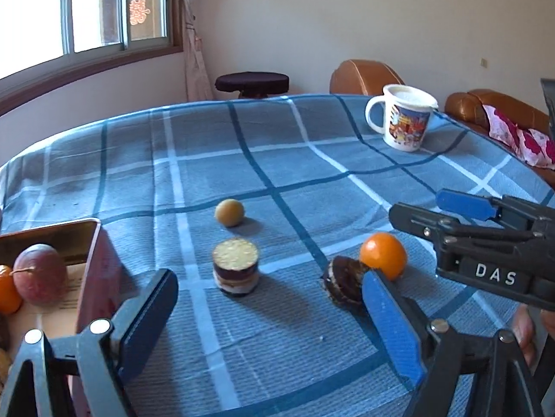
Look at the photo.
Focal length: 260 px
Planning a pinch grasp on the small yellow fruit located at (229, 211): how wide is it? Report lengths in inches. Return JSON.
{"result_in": 1.1}
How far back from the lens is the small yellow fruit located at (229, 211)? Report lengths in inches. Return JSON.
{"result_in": 9.6}
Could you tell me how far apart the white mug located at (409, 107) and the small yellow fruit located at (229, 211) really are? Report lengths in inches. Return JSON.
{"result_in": 12.9}
